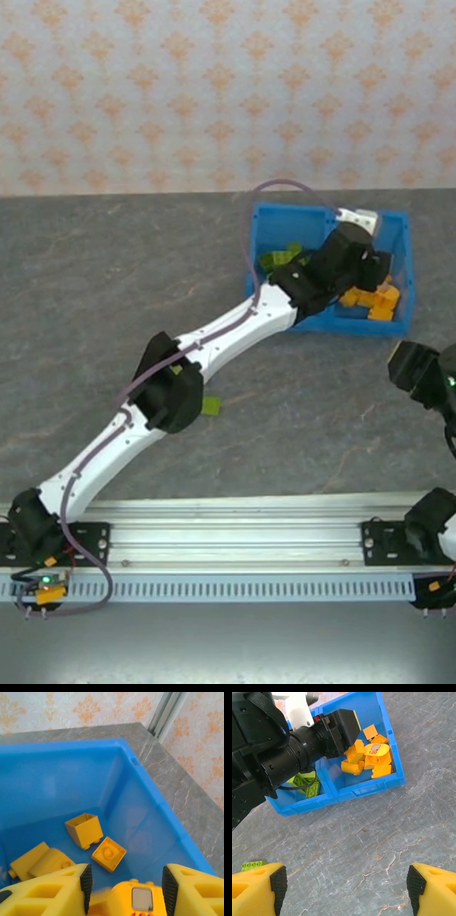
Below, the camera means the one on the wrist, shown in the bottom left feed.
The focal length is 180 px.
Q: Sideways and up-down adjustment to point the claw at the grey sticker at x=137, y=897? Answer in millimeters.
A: 9 mm right; 70 mm down
